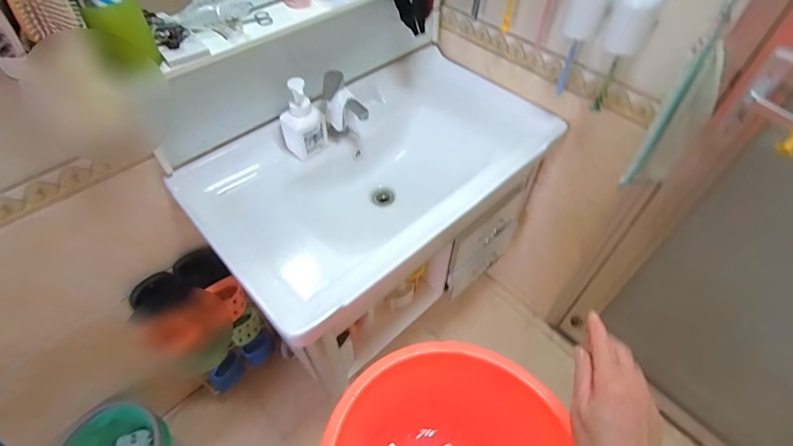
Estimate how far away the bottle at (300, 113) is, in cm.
89.7
